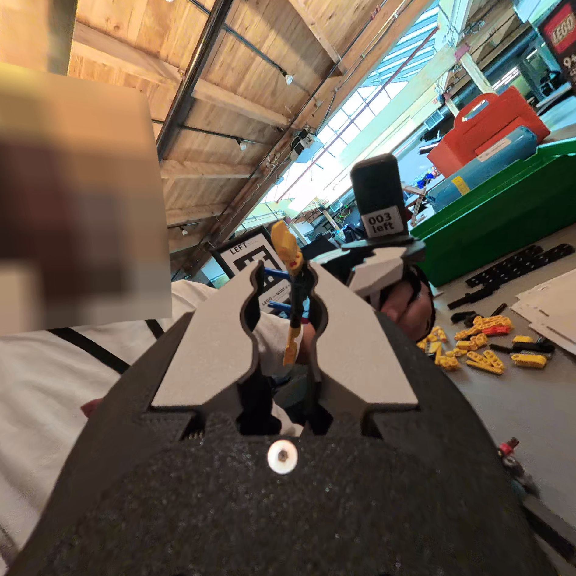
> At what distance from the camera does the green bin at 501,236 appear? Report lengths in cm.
The green bin at 501,236 sits about 42 centimeters away.
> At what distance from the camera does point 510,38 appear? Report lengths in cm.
Point 510,38 sits about 472 centimeters away.
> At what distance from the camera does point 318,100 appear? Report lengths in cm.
Point 318,100 sits about 476 centimeters away.
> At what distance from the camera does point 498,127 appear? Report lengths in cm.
Point 498,127 sits about 105 centimeters away.
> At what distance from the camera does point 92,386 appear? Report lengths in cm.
Point 92,386 sits about 29 centimeters away.
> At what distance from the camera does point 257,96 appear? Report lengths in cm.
Point 257,96 sits about 391 centimeters away.
